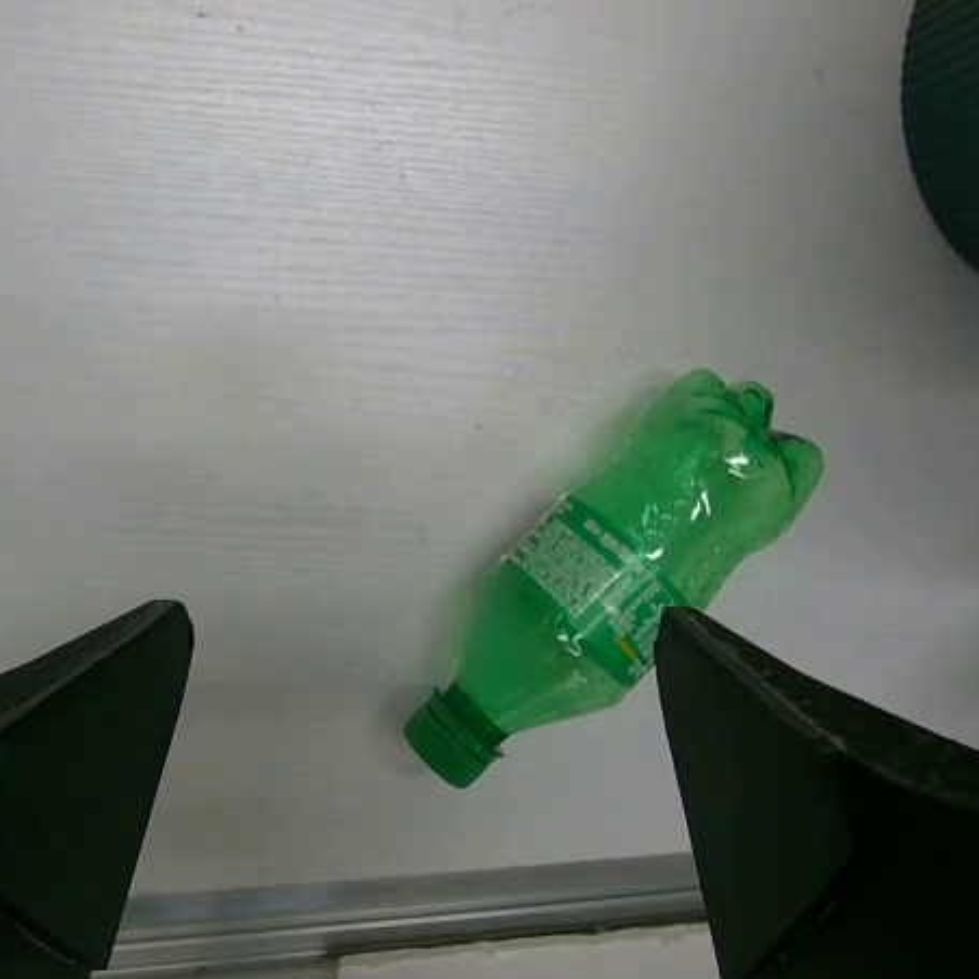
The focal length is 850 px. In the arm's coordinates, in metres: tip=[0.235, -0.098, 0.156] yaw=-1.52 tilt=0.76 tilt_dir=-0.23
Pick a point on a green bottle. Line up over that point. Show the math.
Green bottle: at (705, 486)
Going straight down, the gripper lands at: (324, 511)
Gap right in the picture: about 0.111 m
Gap up in the picture: about 0.011 m
Picture right, in the arm's axes = (cos(yaw), sin(yaw)) = (cos(-1.52), sin(-1.52)) = (0.051, -0.999)
Picture up, in the arm's axes = (-sin(yaw), cos(yaw)) = (0.999, 0.051)
Move = gap right * picture right + gap up * picture up = 0.111 * (0.051, -0.999) + 0.011 * (0.999, 0.051) = (0.017, -0.110) m
Goal = tip + move = (0.235, -0.098) + (0.017, -0.110) = (0.252, -0.208) m
Length of the move = sqrt(0.017^2 + (-0.110)^2) = 0.111 m
Lined up before moving (within 0.02 m)? 0.111 >= 0.02, so no
